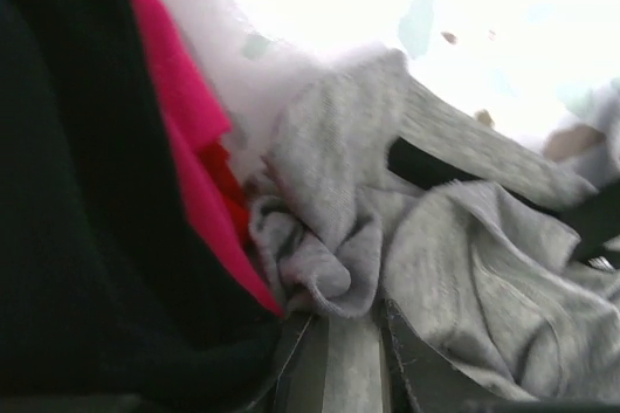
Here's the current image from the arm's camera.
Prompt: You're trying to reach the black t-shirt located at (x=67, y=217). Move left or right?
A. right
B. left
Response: B.

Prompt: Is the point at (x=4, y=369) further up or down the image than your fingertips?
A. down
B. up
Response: A.

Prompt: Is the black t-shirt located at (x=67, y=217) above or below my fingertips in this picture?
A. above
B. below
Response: A.

